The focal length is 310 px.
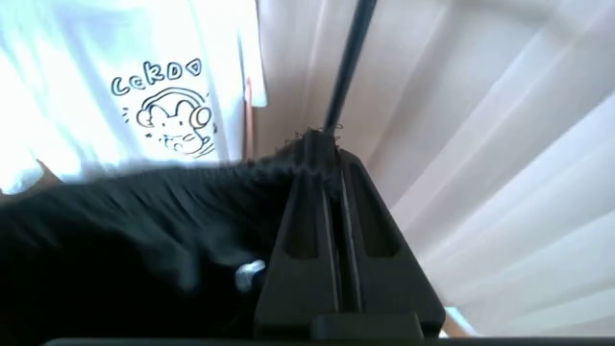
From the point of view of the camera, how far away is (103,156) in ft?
2.019

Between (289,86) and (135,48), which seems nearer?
(135,48)

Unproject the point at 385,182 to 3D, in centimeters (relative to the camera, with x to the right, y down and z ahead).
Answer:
(23.2, 2.7, 89.8)

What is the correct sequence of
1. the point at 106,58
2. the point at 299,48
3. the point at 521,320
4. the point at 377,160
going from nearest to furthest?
the point at 106,58 → the point at 299,48 → the point at 377,160 → the point at 521,320

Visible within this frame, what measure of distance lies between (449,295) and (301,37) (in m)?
1.112

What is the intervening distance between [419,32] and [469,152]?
295mm

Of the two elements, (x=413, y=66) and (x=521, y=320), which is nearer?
(x=413, y=66)

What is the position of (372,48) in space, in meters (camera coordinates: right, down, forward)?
(0.127, -0.234, 0.588)

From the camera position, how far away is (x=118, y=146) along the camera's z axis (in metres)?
0.637

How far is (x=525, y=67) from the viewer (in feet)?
1.685

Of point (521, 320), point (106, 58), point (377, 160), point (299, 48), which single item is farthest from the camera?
point (521, 320)

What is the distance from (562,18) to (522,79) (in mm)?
105

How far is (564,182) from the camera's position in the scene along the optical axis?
641 mm

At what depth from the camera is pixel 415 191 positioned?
0.862 metres

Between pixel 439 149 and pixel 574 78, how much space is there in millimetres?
273

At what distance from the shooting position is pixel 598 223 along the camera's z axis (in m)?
0.681

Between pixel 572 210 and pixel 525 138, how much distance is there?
0.772 feet

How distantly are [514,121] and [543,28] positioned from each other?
0.593 ft

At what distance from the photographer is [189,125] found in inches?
27.57

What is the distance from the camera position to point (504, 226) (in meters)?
0.815

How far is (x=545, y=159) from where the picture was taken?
2.036ft

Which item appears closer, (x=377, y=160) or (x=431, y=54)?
(x=431, y=54)

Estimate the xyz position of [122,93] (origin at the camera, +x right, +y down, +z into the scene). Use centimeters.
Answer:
(-34.7, -15.1, 59.3)
